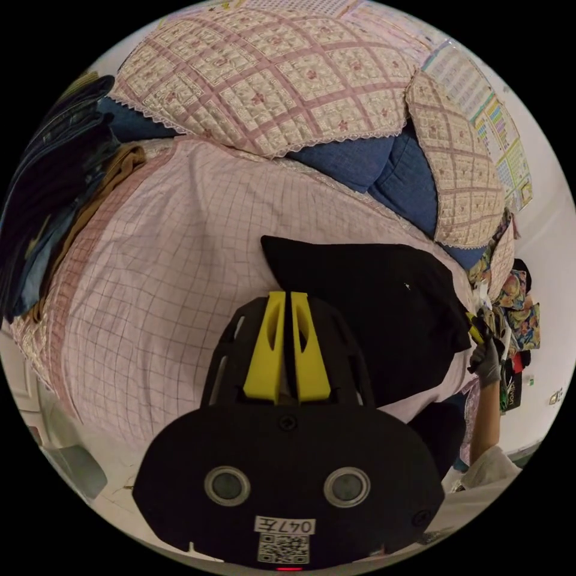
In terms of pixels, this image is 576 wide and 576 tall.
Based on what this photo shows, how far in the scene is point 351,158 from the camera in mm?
499

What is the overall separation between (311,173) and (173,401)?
77.0cm

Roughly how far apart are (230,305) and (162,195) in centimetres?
31.1

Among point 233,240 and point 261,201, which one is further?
point 261,201

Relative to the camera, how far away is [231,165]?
402mm

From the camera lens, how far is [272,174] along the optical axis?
1.444ft

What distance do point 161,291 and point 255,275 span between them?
16.3cm

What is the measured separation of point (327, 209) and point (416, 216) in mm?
630

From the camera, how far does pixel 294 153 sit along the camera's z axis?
1.654ft

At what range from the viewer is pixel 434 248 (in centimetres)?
76.4

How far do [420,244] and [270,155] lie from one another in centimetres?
79.7

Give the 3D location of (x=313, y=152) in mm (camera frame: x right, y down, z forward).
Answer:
(88, -509, 486)

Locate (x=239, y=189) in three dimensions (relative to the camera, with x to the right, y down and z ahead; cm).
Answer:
(-12.4, -25.8, 36.7)

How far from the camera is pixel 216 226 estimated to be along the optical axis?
301mm

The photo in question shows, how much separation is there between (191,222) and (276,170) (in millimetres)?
341

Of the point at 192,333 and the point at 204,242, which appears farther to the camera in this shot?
the point at 204,242

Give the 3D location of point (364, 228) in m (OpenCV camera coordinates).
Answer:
(0.246, -0.210, 0.499)

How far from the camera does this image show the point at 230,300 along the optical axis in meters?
0.260

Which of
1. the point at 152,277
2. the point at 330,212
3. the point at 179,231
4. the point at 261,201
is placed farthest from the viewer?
the point at 330,212

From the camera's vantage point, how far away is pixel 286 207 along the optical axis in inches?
15.60

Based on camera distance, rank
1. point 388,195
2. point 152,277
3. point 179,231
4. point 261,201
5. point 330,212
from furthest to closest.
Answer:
point 388,195 → point 330,212 → point 261,201 → point 179,231 → point 152,277

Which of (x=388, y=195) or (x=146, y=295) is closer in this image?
(x=146, y=295)

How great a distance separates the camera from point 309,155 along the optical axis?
505 mm
